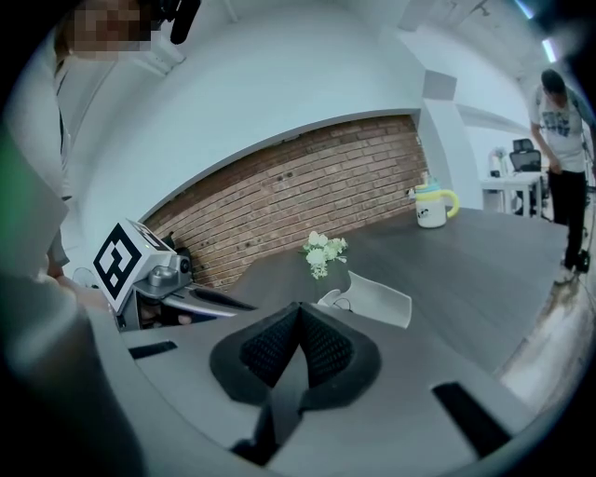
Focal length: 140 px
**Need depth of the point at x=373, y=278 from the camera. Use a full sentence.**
From the lens, the point at x=373, y=278 is about 33 centimeters away.

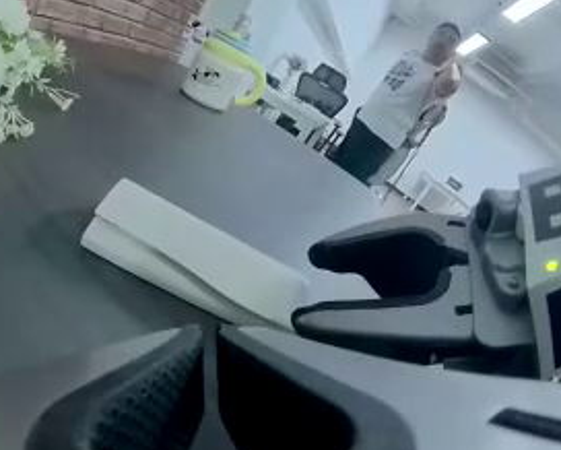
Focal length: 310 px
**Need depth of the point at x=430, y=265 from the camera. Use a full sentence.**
From the lens, the point at x=430, y=265 is about 21 centimeters away.

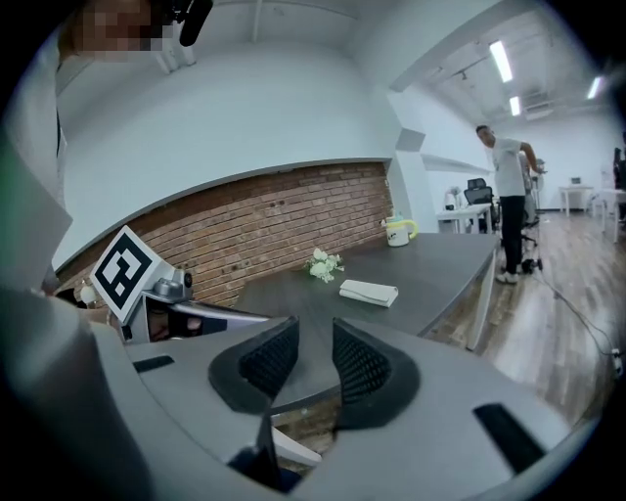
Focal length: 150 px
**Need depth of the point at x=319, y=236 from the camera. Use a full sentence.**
From the lens, the point at x=319, y=236 is about 113 centimeters away.

